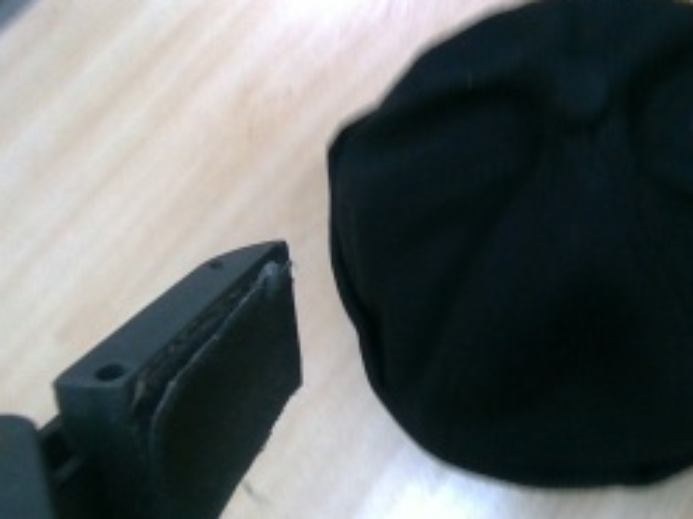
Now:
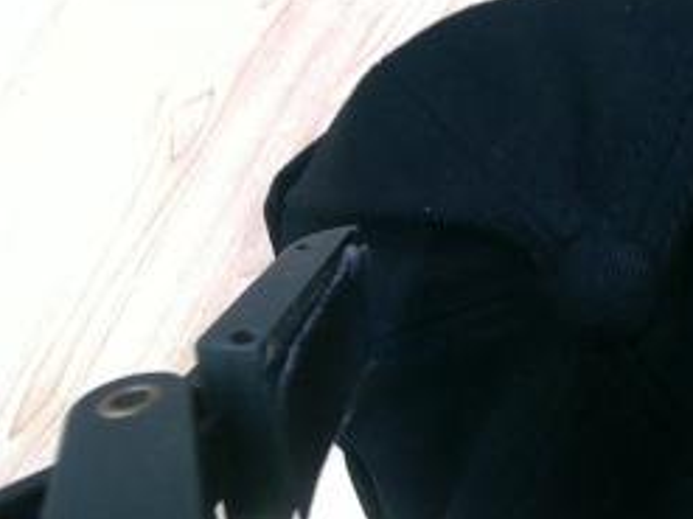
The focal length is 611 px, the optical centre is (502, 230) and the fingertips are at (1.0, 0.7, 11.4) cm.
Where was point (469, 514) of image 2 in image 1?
[467, 328]
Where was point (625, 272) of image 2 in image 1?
[591, 82]
